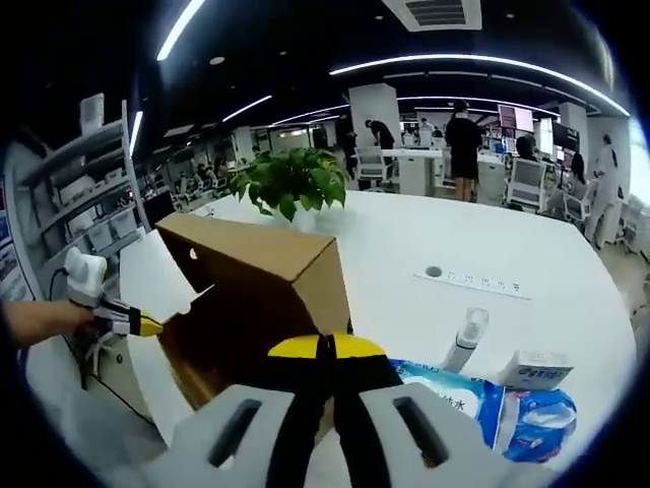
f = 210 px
Depth of the surface at (453, 176) from the viewer? (in meters) A rough figure will do. -> Looking through the camera, the surface at (453, 176) is about 2.3 meters away.
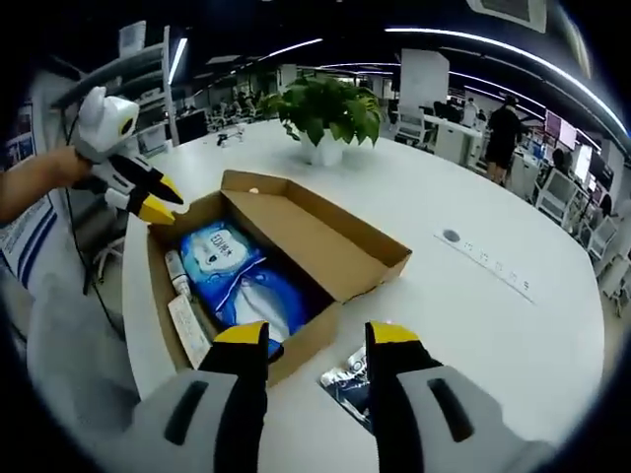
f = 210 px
Depth of the surface at (216, 332) from the viewer? (in meters) A rough figure will do. -> Looking through the camera, the surface at (216, 332) is about 0.2 meters away.
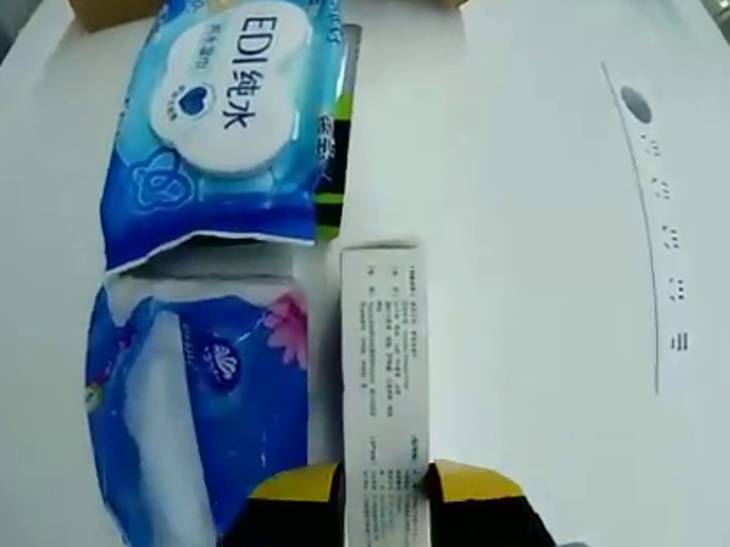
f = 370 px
Depth of the surface at (678, 449) from the viewer? (in meters) A rough figure will do. -> Looking through the camera, the surface at (678, 449) is about 0.2 meters away.
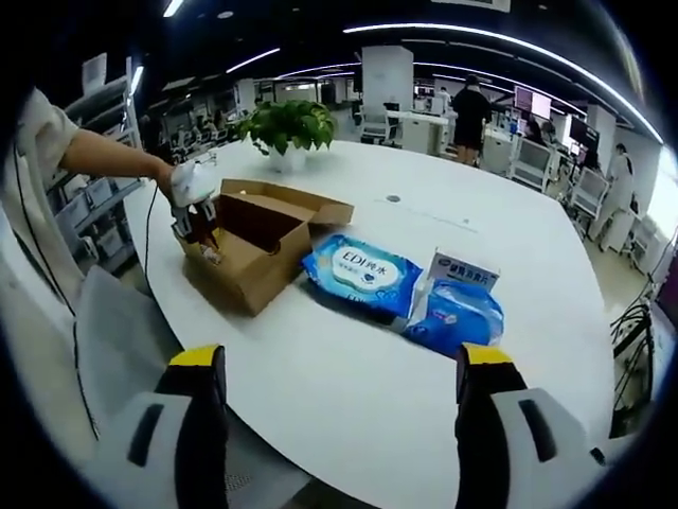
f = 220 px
Depth of the surface at (351, 327) from the viewer? (in meters) A rough figure will do. -> Looking through the camera, the surface at (351, 327) is about 0.3 meters away.
